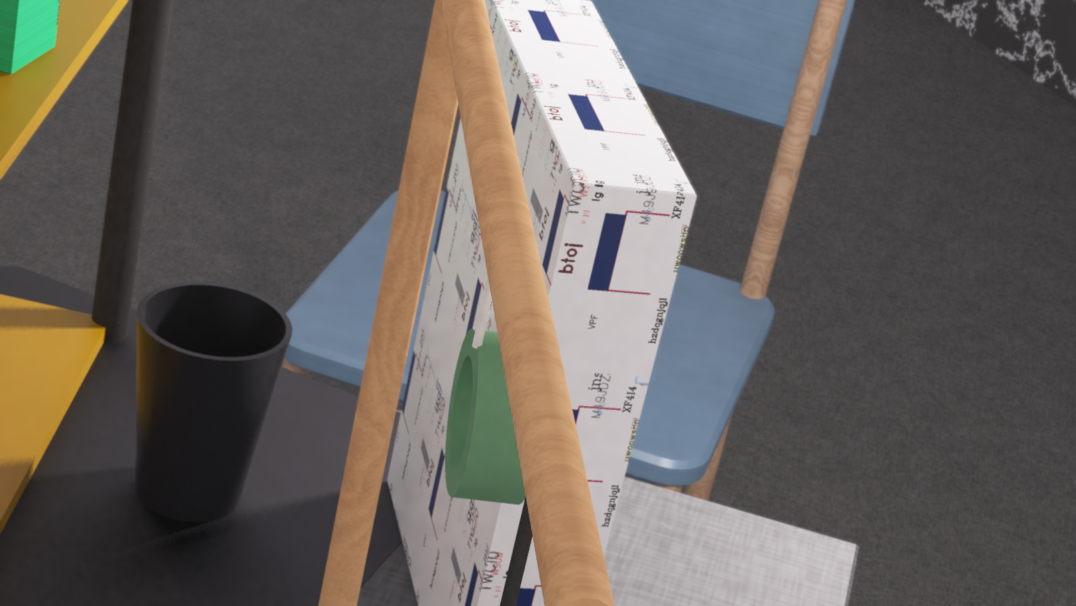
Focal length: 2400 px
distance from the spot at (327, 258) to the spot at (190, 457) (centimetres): 234.3
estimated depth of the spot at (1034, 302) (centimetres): 381.4
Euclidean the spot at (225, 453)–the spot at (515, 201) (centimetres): 52.8
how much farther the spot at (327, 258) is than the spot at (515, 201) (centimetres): 283.0
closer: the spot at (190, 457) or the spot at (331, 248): spot at (190, 457)
